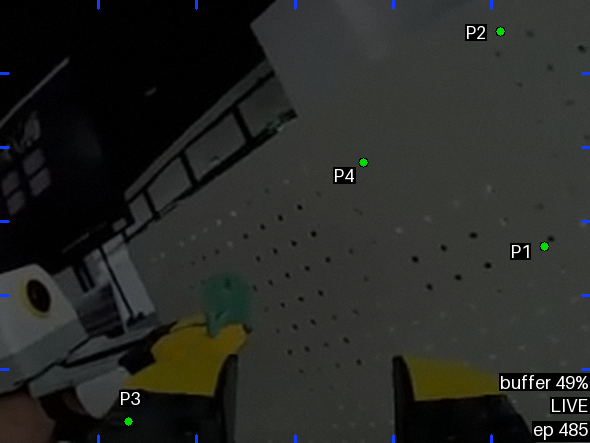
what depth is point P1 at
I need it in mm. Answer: 261 millimetres
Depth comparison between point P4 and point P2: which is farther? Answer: point P4
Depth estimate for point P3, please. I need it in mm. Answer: 74 millimetres
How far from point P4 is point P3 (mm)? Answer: 277 millimetres
